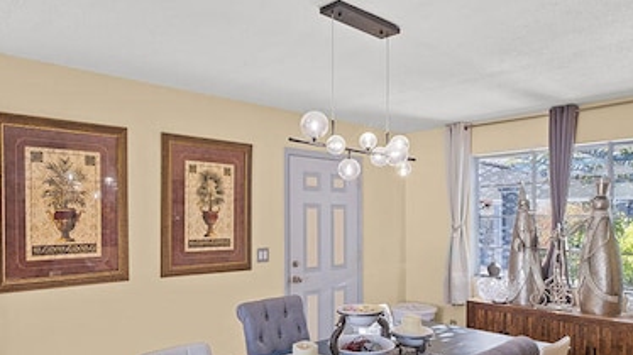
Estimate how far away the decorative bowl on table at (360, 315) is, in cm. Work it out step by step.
Endpoints: (337, 313), (383, 313)
True size ≈ 24.7 cm
Apparent size = 383 - 337 = 46 px
Focal length ≈ 480 px
Distance = focal length × true size / apparent size = 480 × 24.7 / 46 = 257.7 cm
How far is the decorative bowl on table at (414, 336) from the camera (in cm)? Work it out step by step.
Endpoints: (392, 335), (432, 335)
True size ≈ 22.1 cm
Apparent size = 432 - 392 = 40 px
Distance = focal length × true size / apparent size = 480 × 22.1 / 40 = 265.2 cm
